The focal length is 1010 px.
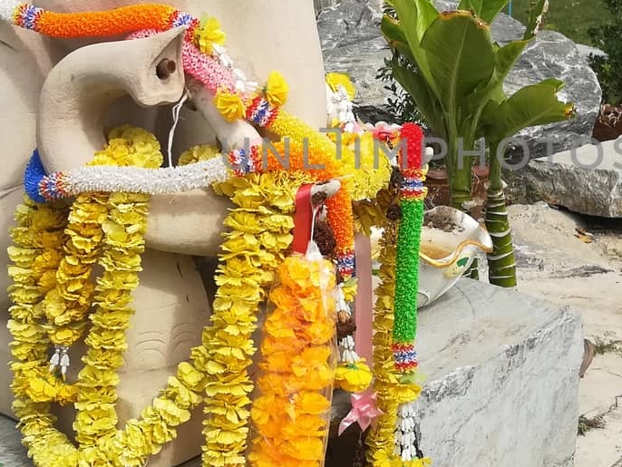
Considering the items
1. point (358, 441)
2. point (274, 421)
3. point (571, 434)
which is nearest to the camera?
point (274, 421)

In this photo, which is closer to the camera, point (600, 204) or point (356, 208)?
point (356, 208)

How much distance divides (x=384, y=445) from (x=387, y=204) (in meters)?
0.51

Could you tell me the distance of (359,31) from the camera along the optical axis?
736cm

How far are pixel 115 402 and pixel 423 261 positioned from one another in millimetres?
1053

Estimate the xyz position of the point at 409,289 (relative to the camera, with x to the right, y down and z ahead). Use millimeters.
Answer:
(207, 117, 2111)

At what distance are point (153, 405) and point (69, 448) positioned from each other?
0.19 m

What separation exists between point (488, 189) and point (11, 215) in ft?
6.37

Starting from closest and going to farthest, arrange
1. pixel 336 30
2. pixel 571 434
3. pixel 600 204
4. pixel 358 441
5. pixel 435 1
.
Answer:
pixel 358 441, pixel 571 434, pixel 435 1, pixel 600 204, pixel 336 30

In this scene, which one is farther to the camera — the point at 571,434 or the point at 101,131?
the point at 571,434

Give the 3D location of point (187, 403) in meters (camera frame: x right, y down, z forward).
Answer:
(-0.22, 0.31, 1.91)

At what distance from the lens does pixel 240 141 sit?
5.91 ft

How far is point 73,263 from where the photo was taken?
193 cm

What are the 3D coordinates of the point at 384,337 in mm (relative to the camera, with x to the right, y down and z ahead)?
(158, 219, 2143)

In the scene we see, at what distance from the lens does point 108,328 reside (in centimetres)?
191

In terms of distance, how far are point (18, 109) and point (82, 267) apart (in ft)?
1.18

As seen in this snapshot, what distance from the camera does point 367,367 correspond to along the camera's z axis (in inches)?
79.7

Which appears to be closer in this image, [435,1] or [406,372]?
[406,372]

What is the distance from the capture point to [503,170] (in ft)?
19.7

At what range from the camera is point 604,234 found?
555 cm

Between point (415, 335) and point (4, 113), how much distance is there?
1.00 metres

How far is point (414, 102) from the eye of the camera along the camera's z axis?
379 centimetres

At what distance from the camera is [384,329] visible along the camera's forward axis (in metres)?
2.15
